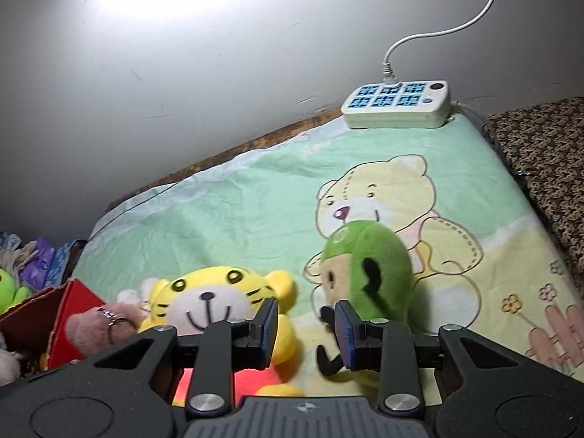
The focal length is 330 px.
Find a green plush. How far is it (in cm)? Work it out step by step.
Position in the image: (356, 245)
Endpoints: (321, 276), (412, 275)
Apparent size = √((412 - 321)² + (276 - 275)²) = 91 px
Real size ≈ 7.1 cm
Distance = focal length · real size / apparent size = 330 · 7.1 / 91 = 25.7 cm
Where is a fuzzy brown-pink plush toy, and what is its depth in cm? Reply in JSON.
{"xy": [93, 330], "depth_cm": 22.8}
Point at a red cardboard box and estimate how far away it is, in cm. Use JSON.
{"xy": [31, 326], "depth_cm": 32.0}
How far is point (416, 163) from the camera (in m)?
0.40
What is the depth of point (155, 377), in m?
0.07
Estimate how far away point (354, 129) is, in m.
0.51
